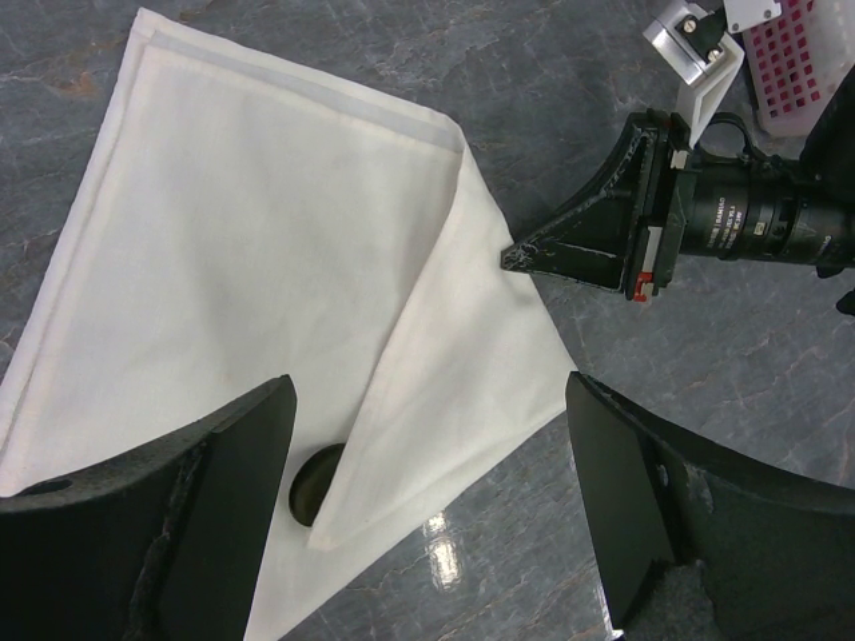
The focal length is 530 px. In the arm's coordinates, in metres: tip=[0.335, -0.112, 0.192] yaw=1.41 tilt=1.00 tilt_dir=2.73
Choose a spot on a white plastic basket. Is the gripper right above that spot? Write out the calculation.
White plastic basket: pixel (799, 54)
Going straight down, the gripper lands at: (326, 373)
Error right in the picture ≈ 0.355 m
Error up in the picture ≈ 0.245 m
Picture right, in the arm's axes = (cos(yaw), sin(yaw)) = (cos(1.41), sin(1.41)) = (0.160, 0.987)
Picture up, in the arm's axes = (-sin(yaw), cos(yaw)) = (-0.987, 0.160)
Move = error right × picture right + error up × picture up = 0.355 × (0.160, 0.987) + 0.245 × (-0.987, 0.160) = (-0.185, 0.390) m
New position = tip + move = (0.335, -0.112) + (-0.185, 0.390) = (0.150, 0.278) m
Length of the move = √((-0.185)² + 0.390²) = 0.432 m
Lined up (within 0.02 m)? 0.432 ≥ 0.02, so no
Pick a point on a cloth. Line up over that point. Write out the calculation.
Cloth: pixel (277, 219)
Going straight down, the gripper lands at: (326, 373)
Error right in the picture ≈ -0.031 m
Error up in the picture ≈ 0.091 m
Picture right, in the arm's axes = (cos(yaw), sin(yaw)) = (cos(1.41), sin(1.41)) = (0.160, 0.987)
Picture up, in the arm's axes = (-sin(yaw), cos(yaw)) = (-0.987, 0.160)
Move = error right × picture right + error up × picture up = -0.031 × (0.160, 0.987) + 0.091 × (-0.987, 0.160) = (-0.095, -0.016) m
New position = tip + move = (0.335, -0.112) + (-0.095, -0.016) = (0.240, -0.128) m
Length of the move = √((-0.095)² + (-0.016)²) = 0.096 m
Lined up before the move (within 0.02 m)? 0.096 ≥ 0.02, so no
